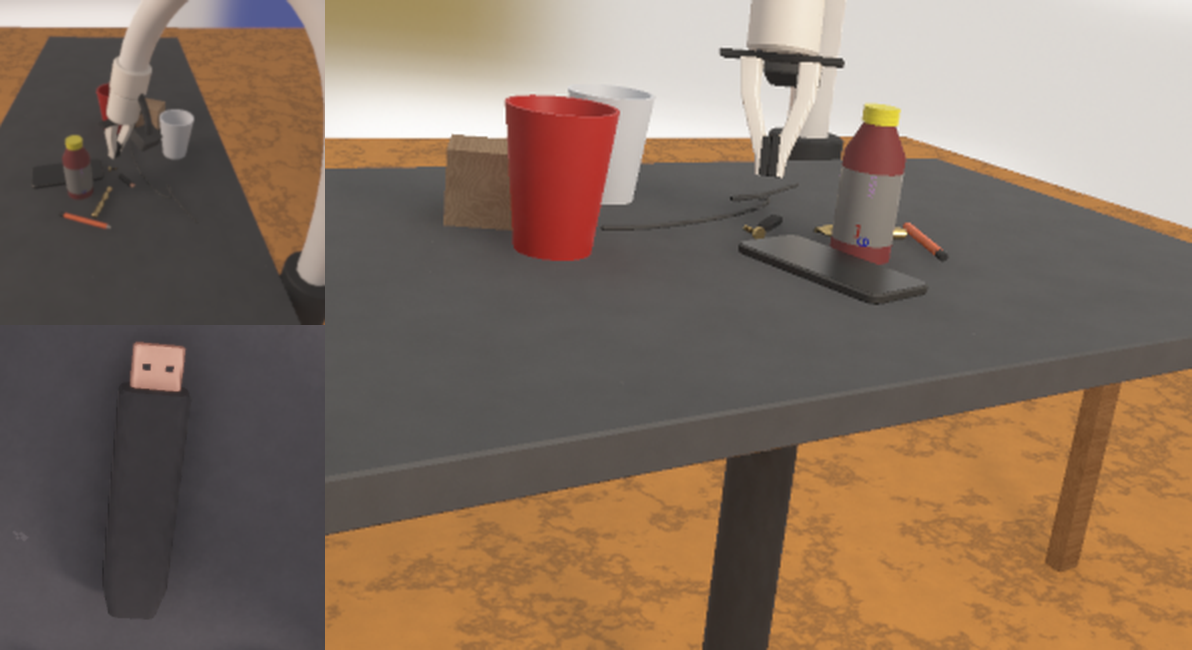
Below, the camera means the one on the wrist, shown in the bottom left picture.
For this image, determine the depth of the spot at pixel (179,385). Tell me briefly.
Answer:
Roughly 4.7in.
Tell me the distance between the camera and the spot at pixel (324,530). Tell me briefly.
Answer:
Somewhere near 5.4in.
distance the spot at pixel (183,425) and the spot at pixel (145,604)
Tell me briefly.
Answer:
Approximately 1.3in.
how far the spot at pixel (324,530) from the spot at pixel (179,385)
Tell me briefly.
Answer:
About 1.6in, straight-line.
